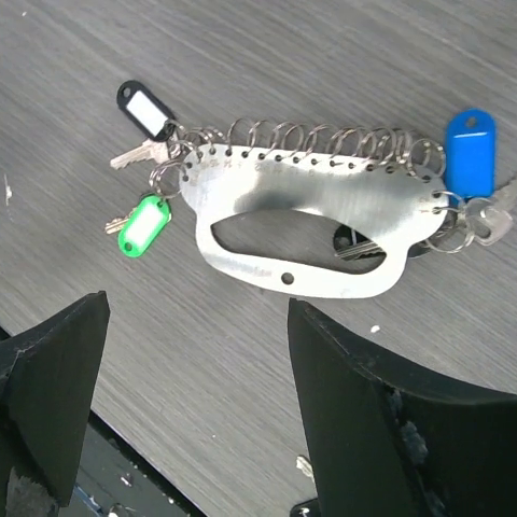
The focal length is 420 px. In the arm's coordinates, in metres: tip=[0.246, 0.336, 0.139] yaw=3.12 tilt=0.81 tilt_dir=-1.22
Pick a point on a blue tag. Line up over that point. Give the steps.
Blue tag: pixel (471, 135)
Going straight down, the gripper lands at: (267, 264)
Gap right in the picture ≈ 0.103 m
Gap up in the picture ≈ 0.072 m
Picture right, in the arm's axes = (cos(yaw), sin(yaw)) = (cos(3.12), sin(3.12)) = (-1.000, 0.022)
Picture up, in the arm's axes = (-sin(yaw), cos(yaw)) = (-0.022, -1.000)
Move = gap right × picture right + gap up × picture up = 0.103 × (-1.000, 0.022) + 0.072 × (-0.022, -1.000) = (-0.105, -0.070) m
Goal = tip + move = (0.246, 0.336) + (-0.105, -0.070) = (0.141, 0.266) m
Distance to move = √((-0.105)² + (-0.070)²) = 0.126 m
Lined up already (within 0.02 m)? 0.126 ≥ 0.02, so no
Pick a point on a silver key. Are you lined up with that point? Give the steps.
Silver key: pixel (152, 150)
Going straight down, the gripper lands at: (267, 264)
Gap right in the picture ≈ -0.077 m
Gap up in the picture ≈ 0.071 m
Picture right, in the arm's axes = (cos(yaw), sin(yaw)) = (cos(3.12), sin(3.12)) = (-1.000, 0.022)
Picture up, in the arm's axes = (-sin(yaw), cos(yaw)) = (-0.022, -1.000)
Move = gap right × picture right + gap up × picture up = -0.077 × (-1.000, 0.022) + 0.071 × (-0.022, -1.000) = (0.075, -0.073) m
Goal = tip + move = (0.246, 0.336) + (0.075, -0.073) = (0.321, 0.263) m
Distance to move = √(0.075² + (-0.073)²) = 0.105 m
Lined up (within 0.02 m)? 0.105 ≥ 0.02, so no
